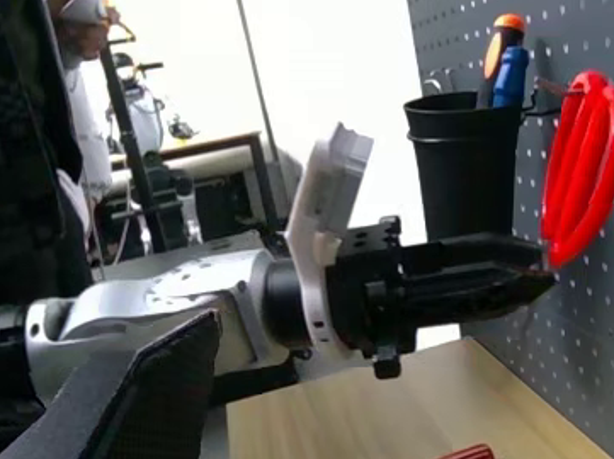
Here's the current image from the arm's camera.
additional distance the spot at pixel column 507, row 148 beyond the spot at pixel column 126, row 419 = 37.3 cm
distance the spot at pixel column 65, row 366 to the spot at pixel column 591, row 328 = 35.9 cm
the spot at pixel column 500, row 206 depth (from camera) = 46.1 cm
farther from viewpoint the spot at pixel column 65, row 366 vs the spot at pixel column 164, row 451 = the spot at pixel column 65, row 366
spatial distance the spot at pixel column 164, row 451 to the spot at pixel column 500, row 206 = 41.3 cm
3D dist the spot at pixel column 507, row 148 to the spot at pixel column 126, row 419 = 40.9 cm
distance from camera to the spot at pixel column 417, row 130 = 46.6 cm
